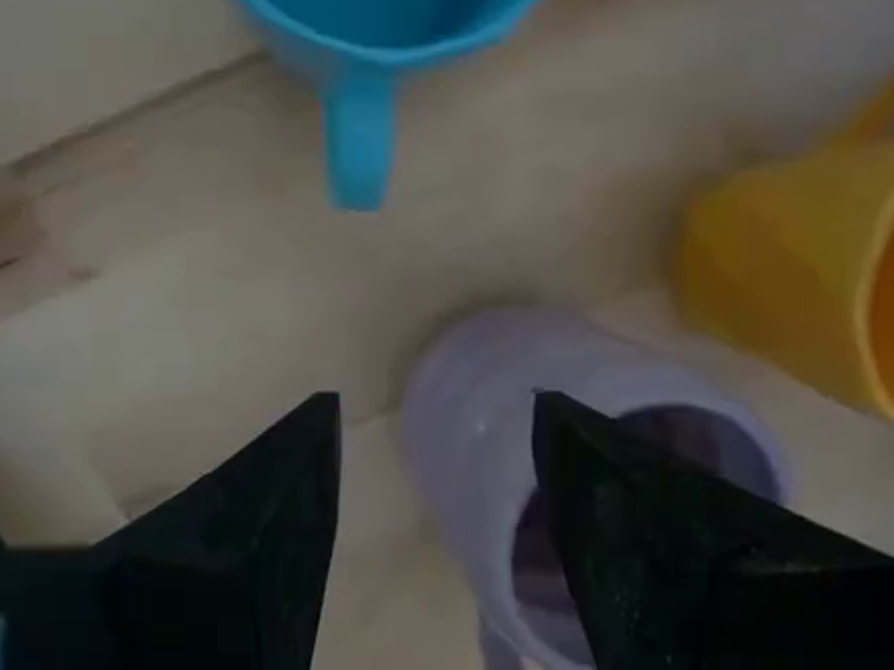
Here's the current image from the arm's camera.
Query: Looking at this photo, which side of the light blue mug at [369, 7] holds the yellow-orange ceramic mug at [858, 251], right or left?
Result: Right.
Query: Would you agree or disagree with calling it a mistake to say the yellow-orange ceramic mug at [858, 251] is right of the gripper from the camera's view?
Result: Disagree.
